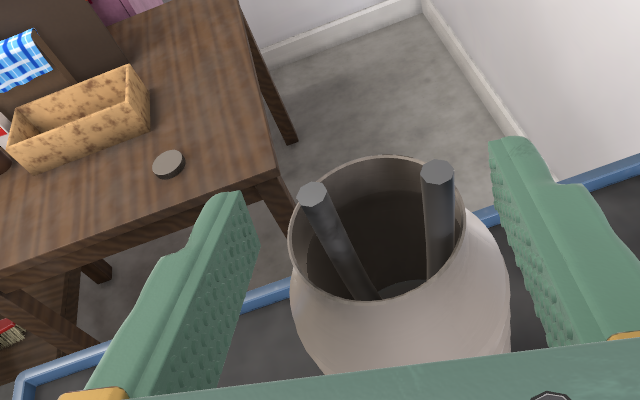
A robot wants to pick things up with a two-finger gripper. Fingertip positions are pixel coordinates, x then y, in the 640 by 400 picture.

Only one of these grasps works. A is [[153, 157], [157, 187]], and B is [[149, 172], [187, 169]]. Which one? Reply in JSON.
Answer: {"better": "B", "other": "slips"}

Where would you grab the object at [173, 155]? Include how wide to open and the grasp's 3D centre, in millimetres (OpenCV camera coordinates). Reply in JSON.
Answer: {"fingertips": [[151, 179], [188, 153]], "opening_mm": 85, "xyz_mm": [-285, -64, 1030]}

